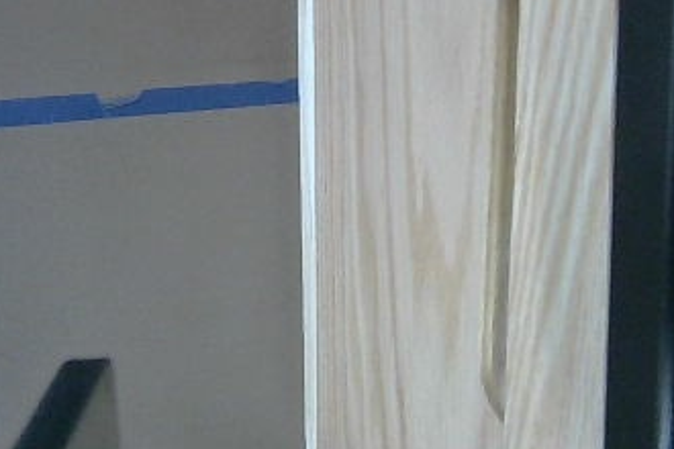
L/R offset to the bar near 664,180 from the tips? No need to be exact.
0.03 metres right

